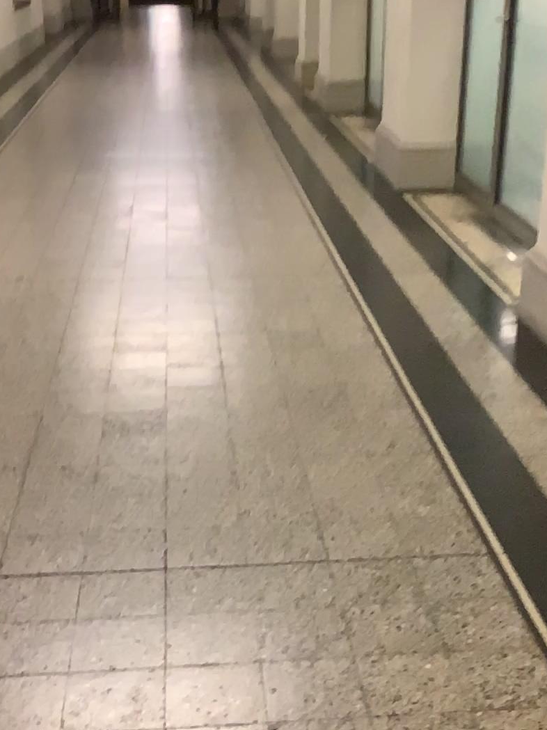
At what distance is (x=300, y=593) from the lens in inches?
101

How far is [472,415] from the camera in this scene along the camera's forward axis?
3.59 m

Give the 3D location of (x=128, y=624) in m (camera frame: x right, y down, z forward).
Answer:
(-0.32, 0.58, 2.44)

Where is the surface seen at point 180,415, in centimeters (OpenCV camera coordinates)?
(-30, 17, 356)

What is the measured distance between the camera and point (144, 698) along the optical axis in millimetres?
2193

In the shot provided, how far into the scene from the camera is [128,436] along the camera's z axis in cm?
342

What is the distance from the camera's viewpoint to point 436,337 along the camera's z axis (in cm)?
427

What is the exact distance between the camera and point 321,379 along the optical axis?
12.7ft

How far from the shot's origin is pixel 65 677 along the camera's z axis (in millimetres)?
2260

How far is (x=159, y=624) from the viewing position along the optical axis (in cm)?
244

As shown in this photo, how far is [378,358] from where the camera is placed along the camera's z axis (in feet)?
13.3
